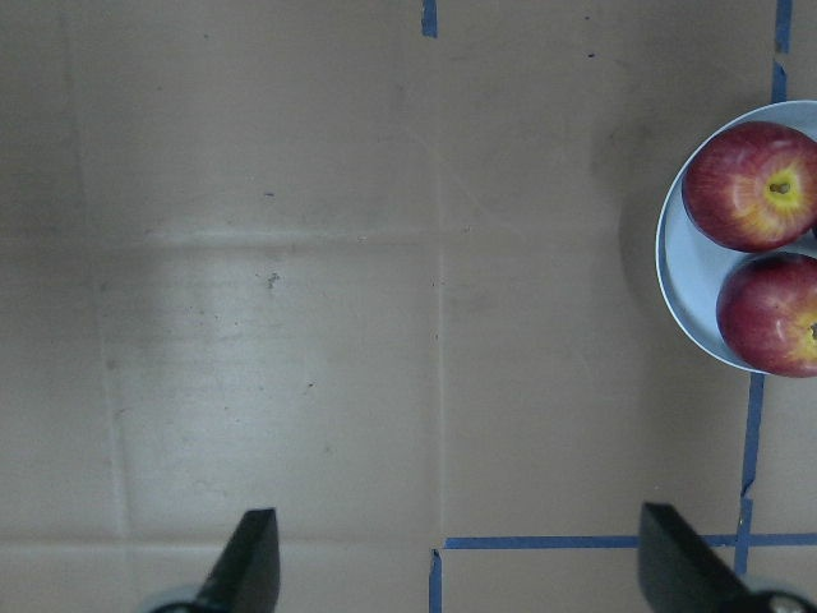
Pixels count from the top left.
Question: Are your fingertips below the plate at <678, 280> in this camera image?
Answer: yes

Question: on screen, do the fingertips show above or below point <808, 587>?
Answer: above

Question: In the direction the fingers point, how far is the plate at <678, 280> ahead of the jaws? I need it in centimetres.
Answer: 25.3

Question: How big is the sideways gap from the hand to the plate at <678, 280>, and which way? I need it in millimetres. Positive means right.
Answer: 169

